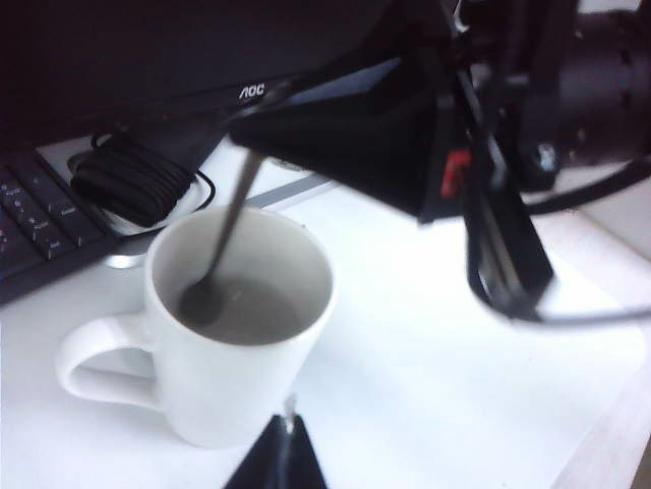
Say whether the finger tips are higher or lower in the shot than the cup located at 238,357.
Lower
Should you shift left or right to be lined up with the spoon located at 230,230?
Left
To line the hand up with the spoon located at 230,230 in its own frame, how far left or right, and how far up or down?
0.043 m to the left, 0.023 m down
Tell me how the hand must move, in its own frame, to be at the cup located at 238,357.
0.028 m to the left, 0.043 m down, 0.068 m forward
